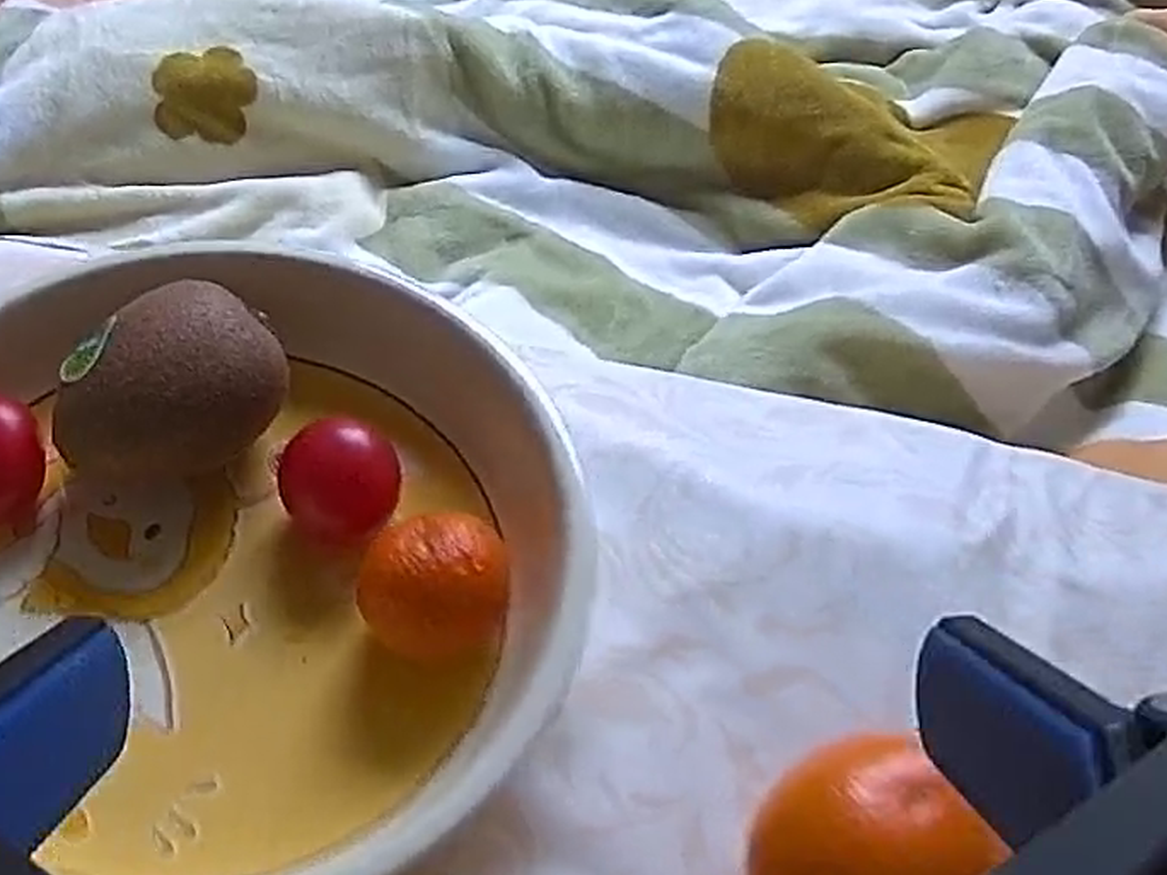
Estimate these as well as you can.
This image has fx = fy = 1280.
If someone behind the camera can't find the small orange at x=434, y=572, should I say check to the right or left of the brown kiwi? Answer: right
To keep a tool well away from the small orange at x=434, y=572, on which side of the brown kiwi should it wait, right or left in the image? Answer: left
With a gradient filter shading the upper part of the frame, which of the brown kiwi or the small orange at x=434, y=572 receives heavier shading? Answer: the brown kiwi
